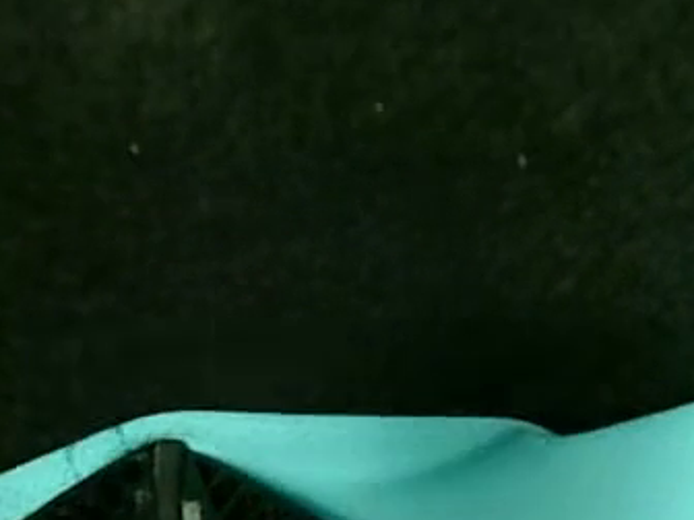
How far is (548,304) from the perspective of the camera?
11.4cm

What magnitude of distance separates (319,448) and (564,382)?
32mm

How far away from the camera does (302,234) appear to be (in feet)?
0.350

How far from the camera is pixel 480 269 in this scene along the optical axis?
11.1 centimetres

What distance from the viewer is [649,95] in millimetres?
104

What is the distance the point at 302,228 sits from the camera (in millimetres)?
106

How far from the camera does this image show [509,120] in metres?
0.104

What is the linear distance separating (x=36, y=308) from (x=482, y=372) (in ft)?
0.178

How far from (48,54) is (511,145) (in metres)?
0.050

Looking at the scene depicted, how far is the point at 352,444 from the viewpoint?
11.8 centimetres

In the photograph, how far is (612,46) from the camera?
0.334 feet

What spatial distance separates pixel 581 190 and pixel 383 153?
2.3 cm

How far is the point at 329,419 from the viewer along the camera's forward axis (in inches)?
4.61

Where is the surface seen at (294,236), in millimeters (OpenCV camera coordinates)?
(-6, -3, 107)

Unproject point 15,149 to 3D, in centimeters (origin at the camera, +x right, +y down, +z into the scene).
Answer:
(-3.5, -1.2, 9.9)

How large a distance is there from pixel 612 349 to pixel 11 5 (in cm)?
7.9

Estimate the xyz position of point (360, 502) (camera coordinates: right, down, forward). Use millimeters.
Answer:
(2, 32, 121)
